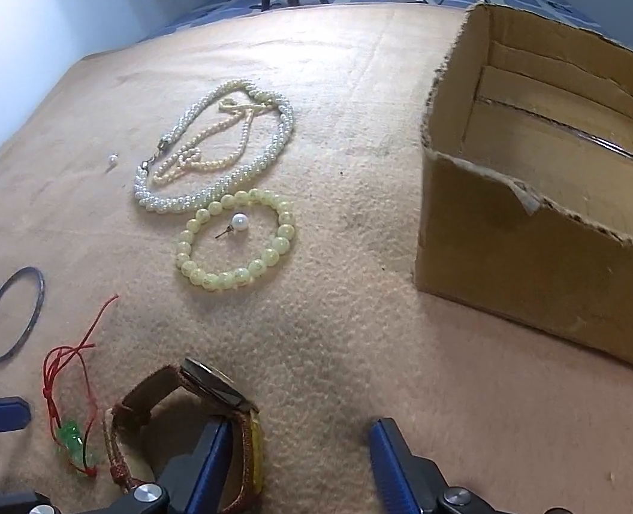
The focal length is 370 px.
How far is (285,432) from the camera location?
4.57 inches

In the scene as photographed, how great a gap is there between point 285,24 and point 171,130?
0.259 metres

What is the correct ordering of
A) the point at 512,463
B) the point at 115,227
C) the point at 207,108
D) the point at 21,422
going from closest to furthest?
1. the point at 512,463
2. the point at 21,422
3. the point at 115,227
4. the point at 207,108

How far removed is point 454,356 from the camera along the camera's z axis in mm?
124

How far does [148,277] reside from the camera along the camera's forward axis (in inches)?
6.76

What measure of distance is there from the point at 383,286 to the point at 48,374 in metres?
0.168

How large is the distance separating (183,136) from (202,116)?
28 millimetres

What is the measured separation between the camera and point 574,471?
89 mm

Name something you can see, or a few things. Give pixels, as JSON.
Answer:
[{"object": "brown leather-strap wristwatch", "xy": [198, 425]}]

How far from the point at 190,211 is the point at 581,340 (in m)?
0.197

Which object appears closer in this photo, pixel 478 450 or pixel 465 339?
pixel 478 450

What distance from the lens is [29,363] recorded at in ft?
0.503

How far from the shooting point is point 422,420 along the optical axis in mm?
112

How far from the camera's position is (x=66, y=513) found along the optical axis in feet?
0.333

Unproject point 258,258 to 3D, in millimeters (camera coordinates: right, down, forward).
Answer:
(-26, 0, 167)

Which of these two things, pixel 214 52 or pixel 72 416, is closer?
pixel 72 416

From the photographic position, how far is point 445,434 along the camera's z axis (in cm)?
10.8

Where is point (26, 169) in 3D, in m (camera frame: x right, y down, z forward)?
(-0.319, -0.118, 0.315)
